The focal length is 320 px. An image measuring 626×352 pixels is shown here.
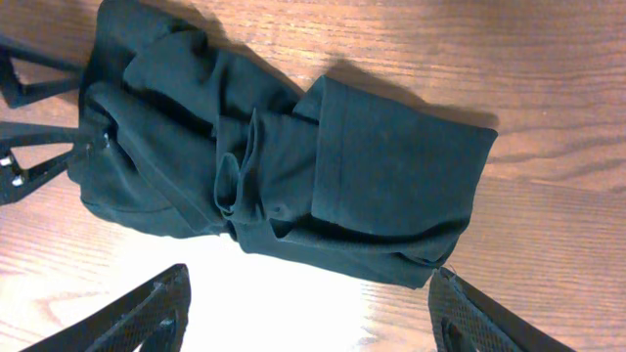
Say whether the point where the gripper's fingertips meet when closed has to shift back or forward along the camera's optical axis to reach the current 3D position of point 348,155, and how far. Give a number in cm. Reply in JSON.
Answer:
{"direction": "forward", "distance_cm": 15.8}

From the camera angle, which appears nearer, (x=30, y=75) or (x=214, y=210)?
(x=214, y=210)

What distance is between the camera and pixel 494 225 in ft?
0.952

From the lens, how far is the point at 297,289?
321 millimetres

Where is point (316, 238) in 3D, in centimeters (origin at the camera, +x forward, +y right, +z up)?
(25.1, 0.5, -5.0)

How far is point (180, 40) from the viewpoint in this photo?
268mm

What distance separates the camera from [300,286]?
1.050 ft

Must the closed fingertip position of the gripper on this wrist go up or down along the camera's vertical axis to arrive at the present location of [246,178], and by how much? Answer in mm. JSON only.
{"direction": "up", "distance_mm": 32}

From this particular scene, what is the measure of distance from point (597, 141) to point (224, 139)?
315mm

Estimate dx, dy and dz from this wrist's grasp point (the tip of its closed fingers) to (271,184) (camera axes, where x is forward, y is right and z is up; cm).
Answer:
(15.4, -3.0, 2.7)

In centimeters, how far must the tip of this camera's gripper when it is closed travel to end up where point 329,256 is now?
18.9

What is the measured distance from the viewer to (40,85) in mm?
291

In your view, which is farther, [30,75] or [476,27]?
[30,75]

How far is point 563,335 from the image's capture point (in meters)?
0.299

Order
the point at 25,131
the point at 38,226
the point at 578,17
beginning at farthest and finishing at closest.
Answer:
the point at 38,226 → the point at 578,17 → the point at 25,131

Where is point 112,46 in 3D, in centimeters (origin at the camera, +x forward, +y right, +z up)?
(28.9, -18.1, 11.8)

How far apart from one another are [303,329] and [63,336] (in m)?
0.304

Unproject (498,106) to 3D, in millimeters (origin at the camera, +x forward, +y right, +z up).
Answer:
(274, 164, 59)

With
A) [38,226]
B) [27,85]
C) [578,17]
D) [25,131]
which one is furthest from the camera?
[38,226]

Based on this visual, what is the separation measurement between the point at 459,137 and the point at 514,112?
0.067 m

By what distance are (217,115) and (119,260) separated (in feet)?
0.668

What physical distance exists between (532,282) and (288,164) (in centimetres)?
25.4

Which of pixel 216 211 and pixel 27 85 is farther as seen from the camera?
pixel 27 85

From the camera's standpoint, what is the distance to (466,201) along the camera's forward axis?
0.826ft

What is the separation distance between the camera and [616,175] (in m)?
0.272

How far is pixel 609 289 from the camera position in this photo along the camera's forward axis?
288 mm

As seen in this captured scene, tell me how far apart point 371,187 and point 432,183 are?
0.049 m
